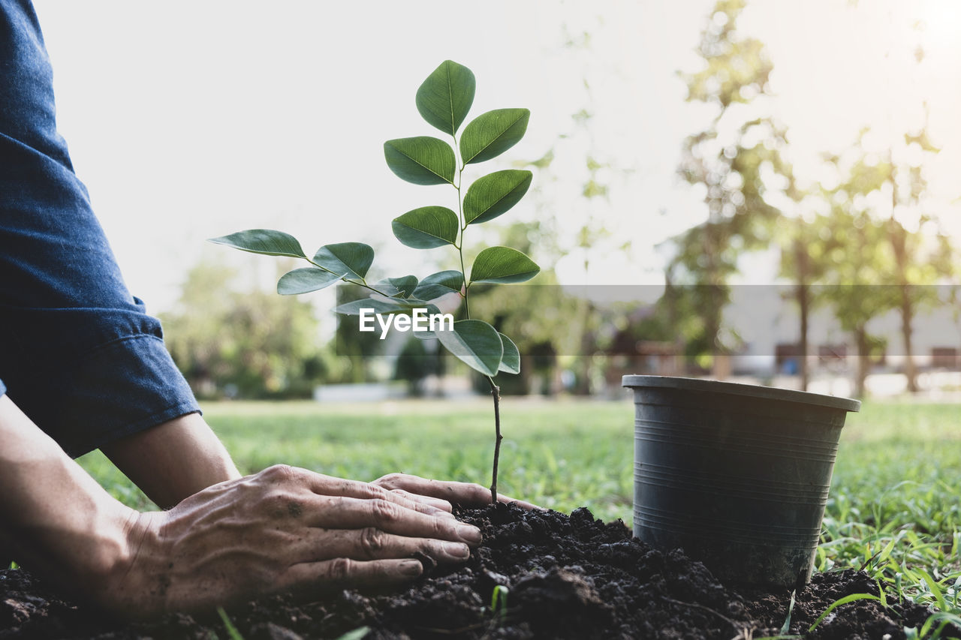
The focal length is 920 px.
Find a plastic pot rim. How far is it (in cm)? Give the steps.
Position in the image: (740, 390)
Opposite edges: (621, 379), (859, 404)
Span in pixels = sqrt((859 - 621)**2 + (404 - 379)**2) = 239 px
Physical span ~ 13.4 cm
Distance = focal length * physical span / span in pixels = 920 * 13.4 / 239 = 51.6 cm
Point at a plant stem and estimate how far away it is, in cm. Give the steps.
Position in the image: (468, 314)
Opposite edges: (453, 139), (494, 502)
Span in pixels = sqrt((494 - 453)**2 + (502 - 139)**2) = 365 px
Physical span ~ 20.4 cm
Distance = focal length * physical span / span in pixels = 920 * 20.4 / 365 = 51.4 cm
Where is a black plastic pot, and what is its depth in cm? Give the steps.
Position in the image: (734, 474)
Opposite edges: (623, 383), (819, 537)
Span in pixels = sqrt((819 - 623)**2 + (537 - 383)**2) = 249 px
Physical span ~ 14.1 cm
Distance = focal length * physical span / span in pixels = 920 * 14.1 / 249 = 52.1 cm
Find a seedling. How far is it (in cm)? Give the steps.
Position in the image: (433, 233)
Opposite edges: (460, 64), (491, 499)
Span in pixels = sqrt((491 - 460)**2 + (499 - 64)**2) = 436 px
Physical span ~ 23.5 cm
Distance = focal length * physical span / span in pixels = 920 * 23.5 / 436 = 49.6 cm
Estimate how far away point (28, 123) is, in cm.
51.8
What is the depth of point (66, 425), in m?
0.500
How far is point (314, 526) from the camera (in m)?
0.442
